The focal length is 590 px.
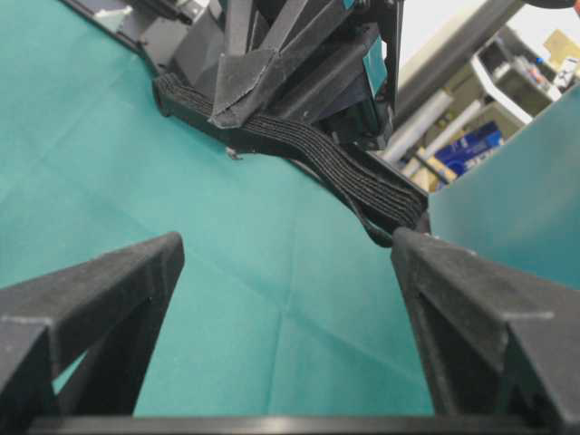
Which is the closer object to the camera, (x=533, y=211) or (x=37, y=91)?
(x=37, y=91)

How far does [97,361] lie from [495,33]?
2896 millimetres

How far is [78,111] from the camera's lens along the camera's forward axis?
0.544m

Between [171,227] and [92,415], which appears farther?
[171,227]

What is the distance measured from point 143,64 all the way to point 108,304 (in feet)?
2.010

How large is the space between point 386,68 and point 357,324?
0.362 meters

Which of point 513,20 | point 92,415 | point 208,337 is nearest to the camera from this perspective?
point 92,415

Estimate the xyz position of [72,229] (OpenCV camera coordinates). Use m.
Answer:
(-0.163, 0.004, 0.446)

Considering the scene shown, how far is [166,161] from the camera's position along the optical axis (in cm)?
58.1

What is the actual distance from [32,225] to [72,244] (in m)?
0.031

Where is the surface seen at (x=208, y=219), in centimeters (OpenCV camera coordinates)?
(-7.5, -0.5, 56.4)

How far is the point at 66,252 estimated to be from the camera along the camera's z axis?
42.7cm

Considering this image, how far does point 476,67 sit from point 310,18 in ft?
8.470

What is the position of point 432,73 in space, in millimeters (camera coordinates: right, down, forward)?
(689, -715, 2774)

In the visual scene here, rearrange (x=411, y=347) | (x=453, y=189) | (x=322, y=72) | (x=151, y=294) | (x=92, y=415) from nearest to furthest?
(x=92, y=415)
(x=151, y=294)
(x=322, y=72)
(x=411, y=347)
(x=453, y=189)

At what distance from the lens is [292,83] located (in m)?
0.233

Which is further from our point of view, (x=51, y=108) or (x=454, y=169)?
(x=454, y=169)

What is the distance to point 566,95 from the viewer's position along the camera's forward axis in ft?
2.681

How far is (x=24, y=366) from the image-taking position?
8.1 cm

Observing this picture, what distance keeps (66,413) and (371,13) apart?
219mm

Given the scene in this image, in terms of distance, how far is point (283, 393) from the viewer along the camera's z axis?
474mm

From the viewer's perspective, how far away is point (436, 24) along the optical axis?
2.723m

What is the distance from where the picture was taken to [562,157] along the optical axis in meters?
0.732
